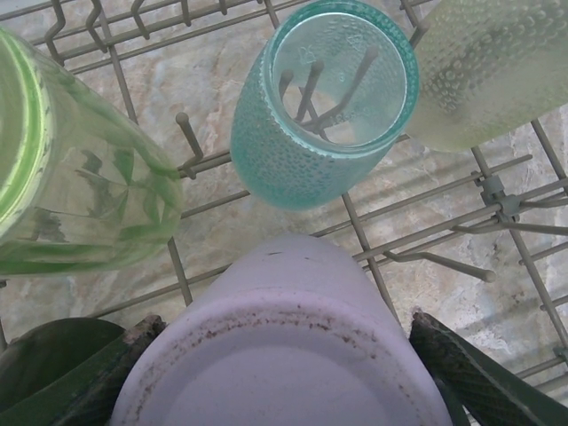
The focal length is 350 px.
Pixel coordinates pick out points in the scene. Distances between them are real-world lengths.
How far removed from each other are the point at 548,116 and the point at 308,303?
29.0 centimetres

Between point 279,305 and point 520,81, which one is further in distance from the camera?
point 520,81

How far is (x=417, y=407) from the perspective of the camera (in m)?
0.068

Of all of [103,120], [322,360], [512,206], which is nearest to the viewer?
[322,360]

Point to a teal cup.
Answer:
(319, 115)

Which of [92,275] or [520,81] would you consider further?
[92,275]

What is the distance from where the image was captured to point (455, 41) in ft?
0.487

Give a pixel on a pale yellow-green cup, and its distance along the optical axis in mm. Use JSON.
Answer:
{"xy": [489, 71], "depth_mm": 141}

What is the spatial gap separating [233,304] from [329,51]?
0.093 metres

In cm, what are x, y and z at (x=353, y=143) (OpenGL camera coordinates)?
(2.4, 2.4, -11.8)

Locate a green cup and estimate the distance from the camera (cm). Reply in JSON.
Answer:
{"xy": [79, 177], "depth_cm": 8.8}

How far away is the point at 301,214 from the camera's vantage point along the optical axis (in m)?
0.246

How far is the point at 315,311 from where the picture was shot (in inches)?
2.71

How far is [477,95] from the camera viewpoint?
0.154 m

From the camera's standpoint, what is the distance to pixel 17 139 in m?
0.070

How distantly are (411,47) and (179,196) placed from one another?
0.473 ft

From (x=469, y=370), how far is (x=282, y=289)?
0.039m

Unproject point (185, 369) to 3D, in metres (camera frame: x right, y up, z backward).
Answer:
(-0.019, -0.031, -0.069)

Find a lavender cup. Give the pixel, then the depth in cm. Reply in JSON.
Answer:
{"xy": [284, 338], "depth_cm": 6.9}

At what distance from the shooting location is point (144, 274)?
239 mm

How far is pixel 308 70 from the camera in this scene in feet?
0.395
